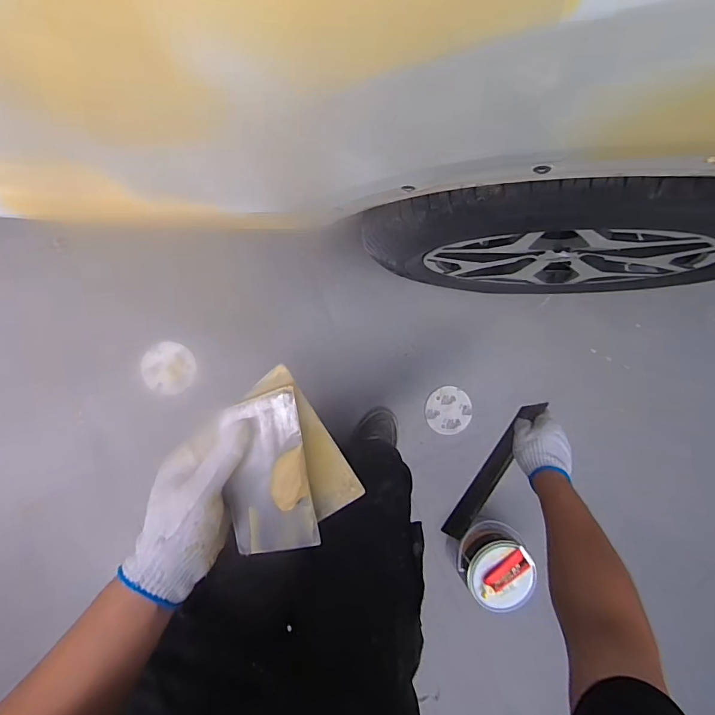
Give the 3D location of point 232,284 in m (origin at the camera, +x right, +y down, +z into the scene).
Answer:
(-0.302, -0.177, 1.093)

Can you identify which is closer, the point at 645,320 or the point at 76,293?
the point at 76,293

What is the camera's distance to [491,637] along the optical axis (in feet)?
3.628

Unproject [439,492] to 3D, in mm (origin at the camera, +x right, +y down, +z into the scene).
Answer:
(208, 341, 1146)

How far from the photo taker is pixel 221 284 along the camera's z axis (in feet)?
3.577

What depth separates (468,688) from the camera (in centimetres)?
111.4

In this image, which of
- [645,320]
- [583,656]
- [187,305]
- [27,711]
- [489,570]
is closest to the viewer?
[27,711]

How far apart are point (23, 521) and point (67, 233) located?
0.681 meters

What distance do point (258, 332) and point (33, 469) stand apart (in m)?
0.609

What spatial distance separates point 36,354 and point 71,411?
150 mm

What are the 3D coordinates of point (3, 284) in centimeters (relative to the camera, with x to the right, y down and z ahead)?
(-78.5, -16.1, 100.8)

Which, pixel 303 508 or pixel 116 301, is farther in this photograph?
pixel 116 301

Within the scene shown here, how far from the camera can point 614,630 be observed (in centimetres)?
41.5

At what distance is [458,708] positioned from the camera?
1.116 meters

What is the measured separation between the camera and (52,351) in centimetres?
104.0

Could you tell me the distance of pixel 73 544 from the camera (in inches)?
42.31

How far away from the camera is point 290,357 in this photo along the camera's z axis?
1.158m

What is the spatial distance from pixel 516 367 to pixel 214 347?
30.13 inches

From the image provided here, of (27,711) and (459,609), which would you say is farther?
(459,609)

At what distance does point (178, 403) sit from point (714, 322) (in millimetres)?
1289

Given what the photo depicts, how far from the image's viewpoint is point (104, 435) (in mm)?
1076

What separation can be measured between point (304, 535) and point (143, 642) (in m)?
0.145

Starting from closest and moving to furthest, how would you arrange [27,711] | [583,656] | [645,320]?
[27,711] → [583,656] → [645,320]
